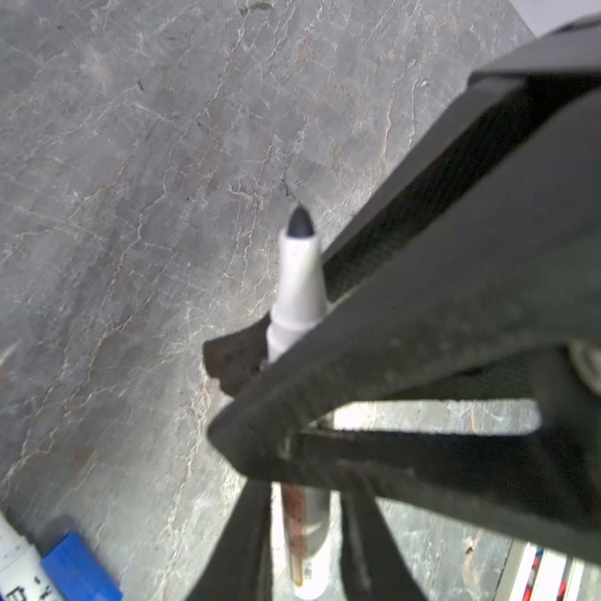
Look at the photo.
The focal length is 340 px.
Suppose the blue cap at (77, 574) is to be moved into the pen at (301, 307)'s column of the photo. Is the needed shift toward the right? Yes.
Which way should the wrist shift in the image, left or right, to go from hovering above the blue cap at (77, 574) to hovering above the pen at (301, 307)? Right.
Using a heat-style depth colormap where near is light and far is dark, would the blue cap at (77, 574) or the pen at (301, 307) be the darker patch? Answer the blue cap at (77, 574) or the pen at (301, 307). The blue cap.
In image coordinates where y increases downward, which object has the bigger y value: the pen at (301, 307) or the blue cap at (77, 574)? The blue cap.
